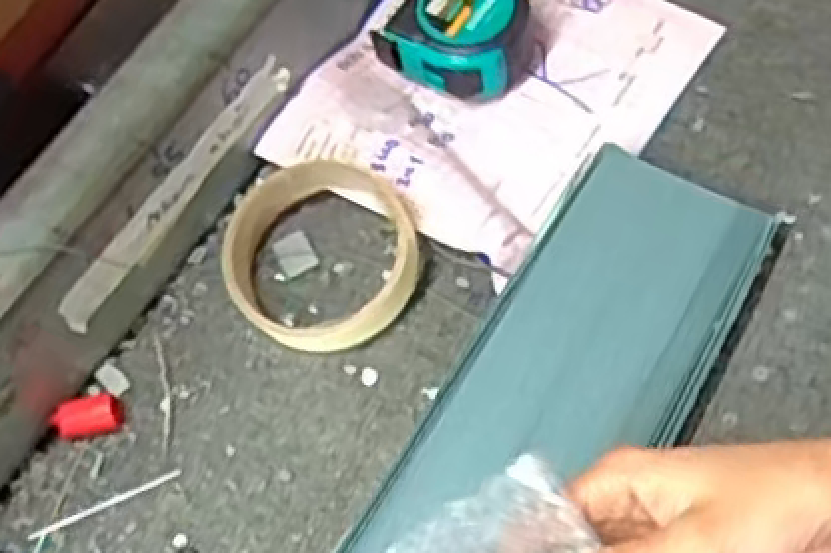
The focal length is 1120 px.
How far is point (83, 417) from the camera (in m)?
0.485
